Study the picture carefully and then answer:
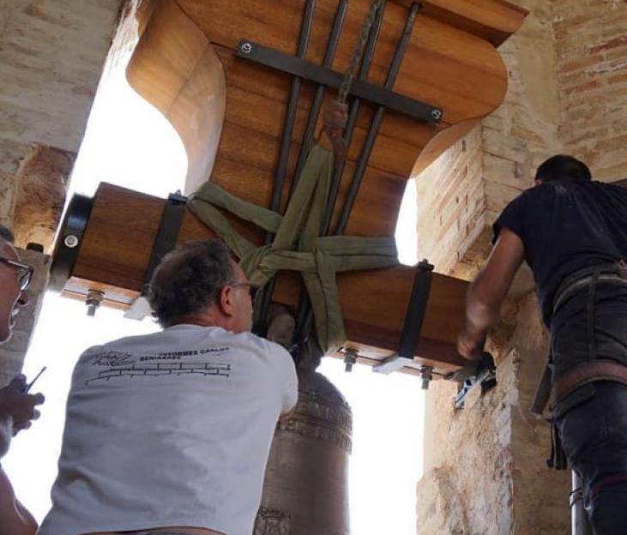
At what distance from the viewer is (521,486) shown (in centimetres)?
365

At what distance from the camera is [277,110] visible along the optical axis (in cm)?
356

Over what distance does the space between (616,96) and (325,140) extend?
1830 mm

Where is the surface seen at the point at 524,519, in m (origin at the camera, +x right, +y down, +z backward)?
(0.74, 0.88, -3.58)

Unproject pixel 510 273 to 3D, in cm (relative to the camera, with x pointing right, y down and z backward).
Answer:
(62, 2, -323)

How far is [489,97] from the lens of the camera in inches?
149

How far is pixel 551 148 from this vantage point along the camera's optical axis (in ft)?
15.2

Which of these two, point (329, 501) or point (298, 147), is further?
point (298, 147)

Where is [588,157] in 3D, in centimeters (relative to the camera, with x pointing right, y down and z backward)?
(123, -49, -458)

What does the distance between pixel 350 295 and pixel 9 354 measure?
1106mm

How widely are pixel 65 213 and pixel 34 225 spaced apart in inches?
9.8

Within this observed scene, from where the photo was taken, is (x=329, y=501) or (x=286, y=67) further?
(x=286, y=67)

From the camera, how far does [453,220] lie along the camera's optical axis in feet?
15.0

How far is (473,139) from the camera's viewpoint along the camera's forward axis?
4.57m

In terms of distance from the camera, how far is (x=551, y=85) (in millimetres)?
4888

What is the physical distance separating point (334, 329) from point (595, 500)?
3.50 ft

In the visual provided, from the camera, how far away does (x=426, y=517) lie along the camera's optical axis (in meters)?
4.33

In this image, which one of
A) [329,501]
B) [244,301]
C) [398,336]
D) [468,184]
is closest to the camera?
[244,301]

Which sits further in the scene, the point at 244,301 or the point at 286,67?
the point at 286,67

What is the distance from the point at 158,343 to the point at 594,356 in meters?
1.22

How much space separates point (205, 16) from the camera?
11.4 feet

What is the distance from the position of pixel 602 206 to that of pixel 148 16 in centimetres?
173

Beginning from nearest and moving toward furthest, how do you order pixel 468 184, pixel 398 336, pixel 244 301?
pixel 244 301 → pixel 398 336 → pixel 468 184
